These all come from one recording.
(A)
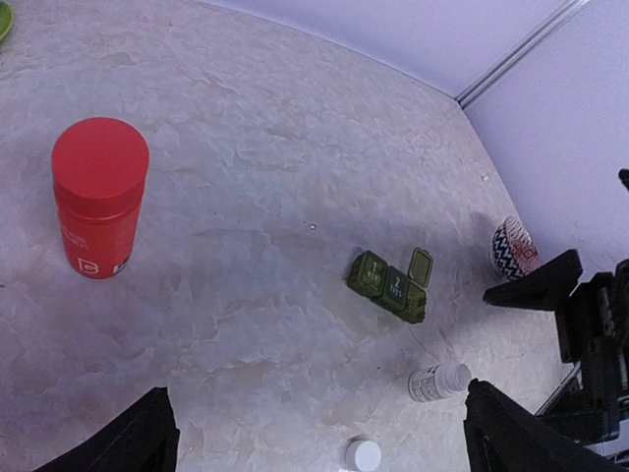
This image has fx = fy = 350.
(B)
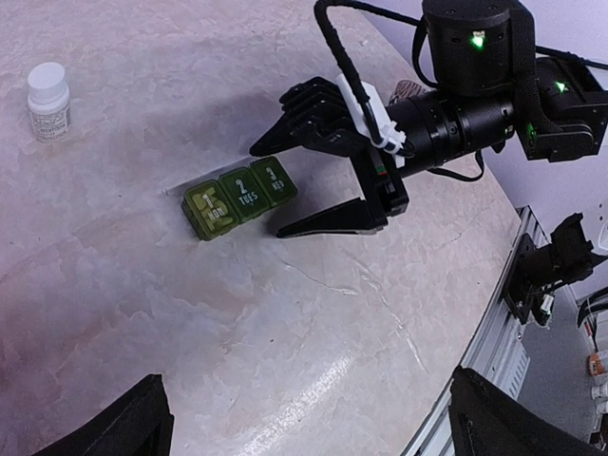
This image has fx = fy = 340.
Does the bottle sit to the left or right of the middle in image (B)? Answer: left
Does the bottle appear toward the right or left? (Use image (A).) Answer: right
